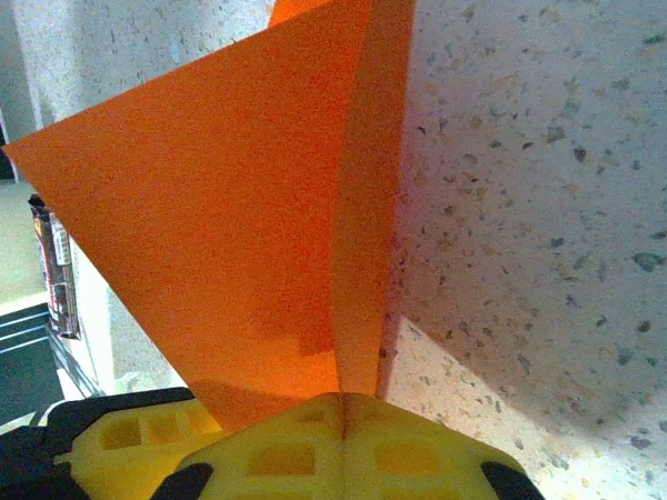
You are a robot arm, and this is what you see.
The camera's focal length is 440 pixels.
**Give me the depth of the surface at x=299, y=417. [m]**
0.078 m.

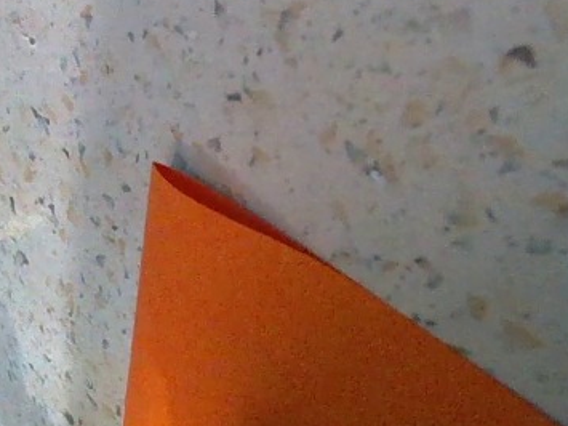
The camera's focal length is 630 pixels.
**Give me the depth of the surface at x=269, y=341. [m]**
0.078 m.

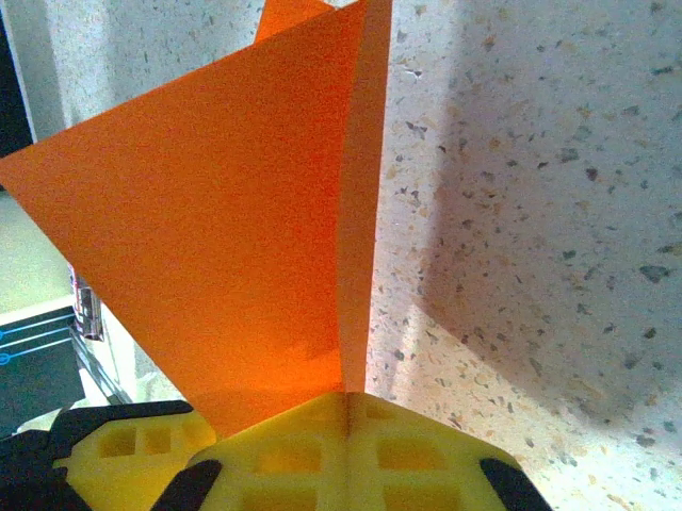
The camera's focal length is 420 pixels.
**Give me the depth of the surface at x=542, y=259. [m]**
0.089 m.

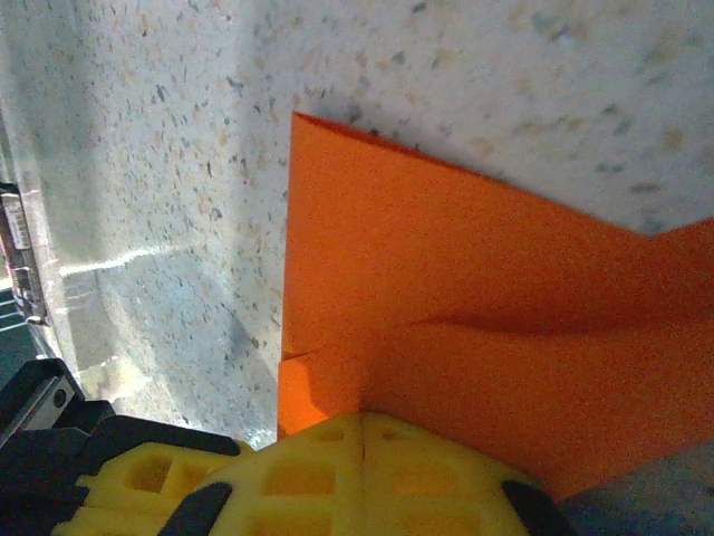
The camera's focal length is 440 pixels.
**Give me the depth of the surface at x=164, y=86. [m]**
0.119 m.

